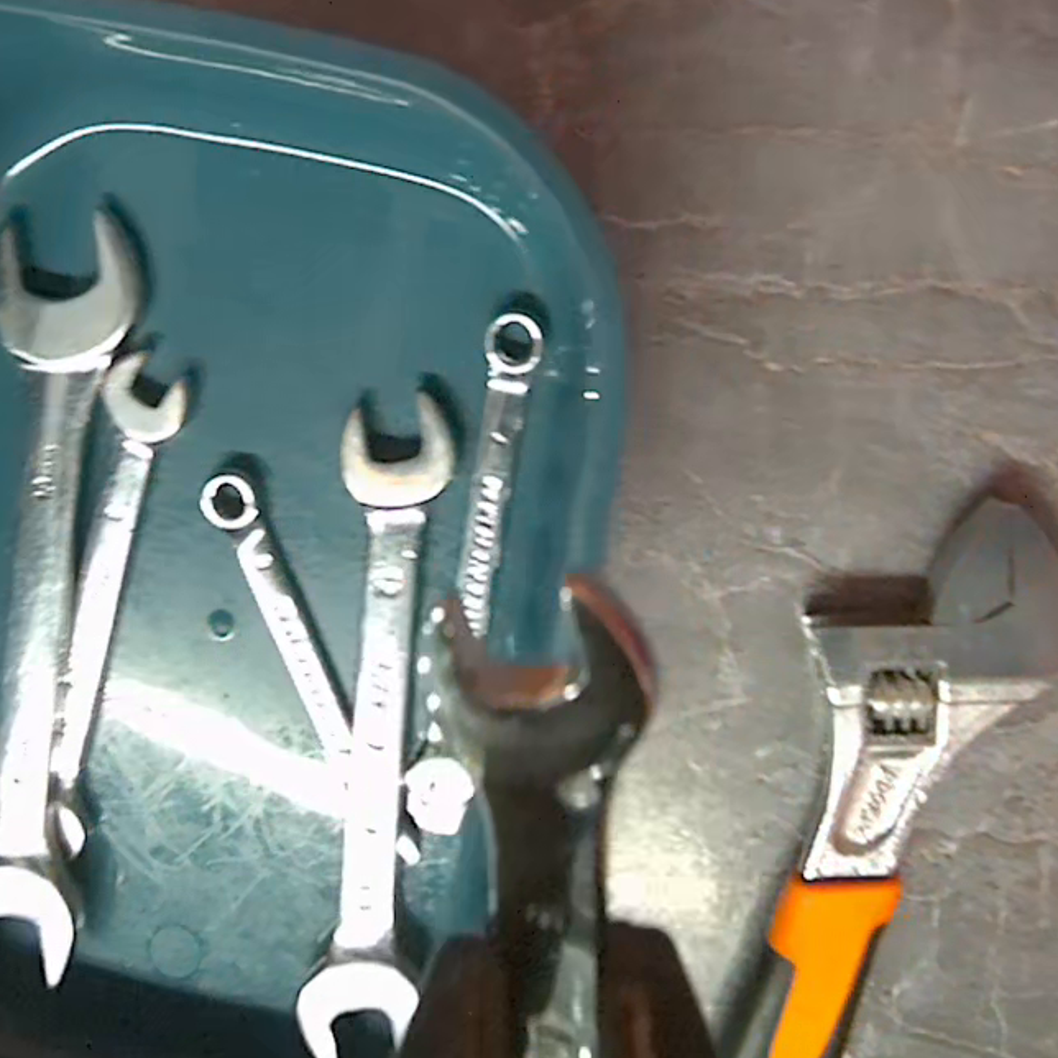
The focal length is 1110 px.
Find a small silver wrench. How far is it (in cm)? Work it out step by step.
Pixel: (362, 981)
Edge pixels: (356, 1011), (392, 463)
Size in pixels = √((392 − 356)² + (1011 − 463)²) = 549 px
Real size ≈ 12.2 cm
Depth = focal length × real size / size in pixels = 1110 × 12.2 / 549 = 24.7 cm
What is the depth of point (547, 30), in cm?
24.6
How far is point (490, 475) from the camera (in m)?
0.250
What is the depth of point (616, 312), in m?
0.184
